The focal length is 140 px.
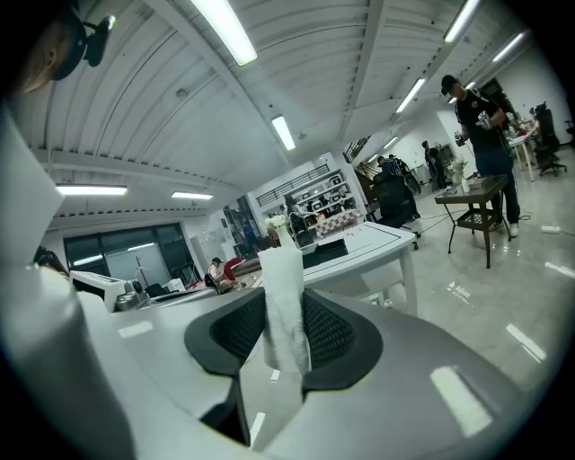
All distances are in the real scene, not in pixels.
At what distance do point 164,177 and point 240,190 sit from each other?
275.7 centimetres

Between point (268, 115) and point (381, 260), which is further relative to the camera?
point (268, 115)

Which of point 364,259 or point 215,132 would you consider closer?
point 364,259

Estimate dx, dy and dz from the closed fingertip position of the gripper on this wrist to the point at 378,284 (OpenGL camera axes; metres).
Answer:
(0.454, -0.232, -0.444)

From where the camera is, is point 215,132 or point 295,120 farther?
point 295,120

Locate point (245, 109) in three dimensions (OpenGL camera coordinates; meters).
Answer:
(-0.631, 1.825, -1.698)

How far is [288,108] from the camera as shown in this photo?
6.619 ft

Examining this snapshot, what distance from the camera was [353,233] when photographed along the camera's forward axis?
2.841 ft

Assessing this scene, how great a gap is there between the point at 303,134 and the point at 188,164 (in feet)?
8.030

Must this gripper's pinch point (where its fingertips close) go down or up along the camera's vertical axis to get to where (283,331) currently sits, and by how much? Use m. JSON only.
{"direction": "down", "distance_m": 0.031}

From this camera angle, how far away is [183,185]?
2845 millimetres

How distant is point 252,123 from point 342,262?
2.654m

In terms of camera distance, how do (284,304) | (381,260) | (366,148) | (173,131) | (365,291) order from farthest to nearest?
1. (366,148)
2. (173,131)
3. (365,291)
4. (381,260)
5. (284,304)

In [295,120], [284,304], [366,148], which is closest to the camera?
[284,304]

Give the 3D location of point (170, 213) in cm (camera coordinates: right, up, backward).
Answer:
(-380.7, 39.4, -366.6)

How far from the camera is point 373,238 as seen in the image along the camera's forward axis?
0.612m

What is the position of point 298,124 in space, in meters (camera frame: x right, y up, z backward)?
(0.282, 2.230, -2.588)

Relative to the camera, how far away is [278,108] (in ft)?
6.383

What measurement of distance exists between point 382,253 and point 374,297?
78.8cm

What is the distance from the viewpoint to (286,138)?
237.1cm

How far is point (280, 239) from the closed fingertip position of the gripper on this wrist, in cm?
79.1

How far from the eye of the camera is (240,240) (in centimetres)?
500.1

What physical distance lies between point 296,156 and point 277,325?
4.734 metres

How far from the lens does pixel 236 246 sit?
5.106 m

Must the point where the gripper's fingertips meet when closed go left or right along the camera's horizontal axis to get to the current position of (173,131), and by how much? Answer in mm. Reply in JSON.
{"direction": "left", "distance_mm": 1646}

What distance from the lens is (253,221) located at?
514.6cm

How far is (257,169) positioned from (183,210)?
3.018 metres
